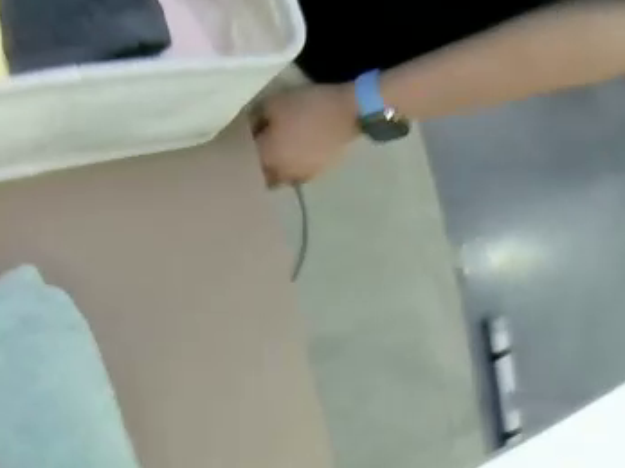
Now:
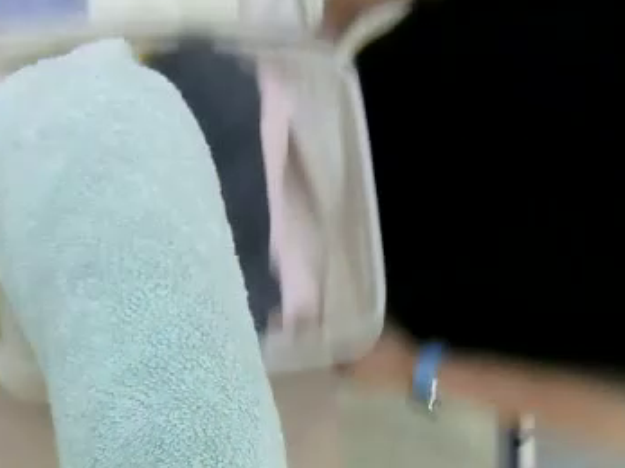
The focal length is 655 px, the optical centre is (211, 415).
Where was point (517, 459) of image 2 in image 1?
[497, 376]
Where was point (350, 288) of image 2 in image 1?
[261, 17]
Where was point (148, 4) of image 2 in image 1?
out of view
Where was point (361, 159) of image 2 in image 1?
out of view
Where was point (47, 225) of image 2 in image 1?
out of view
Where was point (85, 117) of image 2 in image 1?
out of view
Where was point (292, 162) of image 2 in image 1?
out of view
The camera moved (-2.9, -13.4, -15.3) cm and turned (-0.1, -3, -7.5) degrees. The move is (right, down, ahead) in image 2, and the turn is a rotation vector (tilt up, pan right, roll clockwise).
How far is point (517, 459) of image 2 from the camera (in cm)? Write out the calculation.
Match in image 1: (497, 376)
Lens distortion: too large to triangulate
Depth by eye ≈ 190.4 cm
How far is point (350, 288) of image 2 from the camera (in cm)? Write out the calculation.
Match in image 1: (261, 17)
Lens distortion: too large to triangulate
Depth by eye ≈ 49.2 cm
